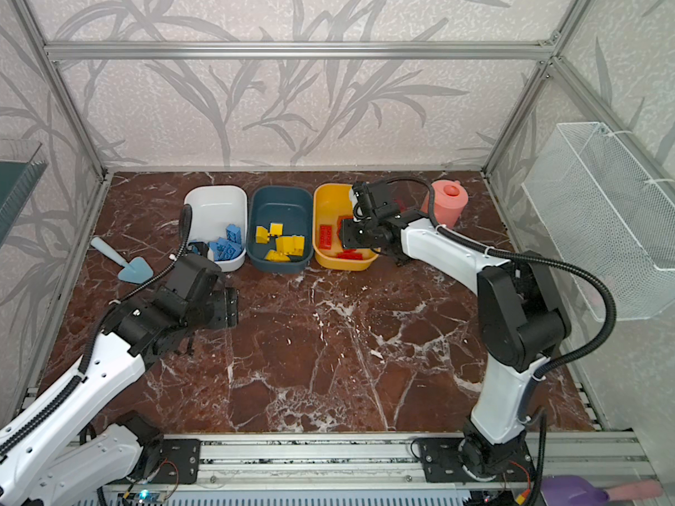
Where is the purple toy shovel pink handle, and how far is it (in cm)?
(574, 502), 70.2 cm
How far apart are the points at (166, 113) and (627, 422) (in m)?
1.237
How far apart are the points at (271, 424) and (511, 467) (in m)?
0.440
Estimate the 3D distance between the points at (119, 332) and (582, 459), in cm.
86.7
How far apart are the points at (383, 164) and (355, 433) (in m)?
0.782
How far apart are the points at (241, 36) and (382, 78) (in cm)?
37.2
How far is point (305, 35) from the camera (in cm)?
96.1
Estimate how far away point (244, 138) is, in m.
1.188
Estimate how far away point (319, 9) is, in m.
0.915
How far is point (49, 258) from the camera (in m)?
1.019
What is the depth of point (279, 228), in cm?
106.6
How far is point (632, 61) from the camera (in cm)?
78.5
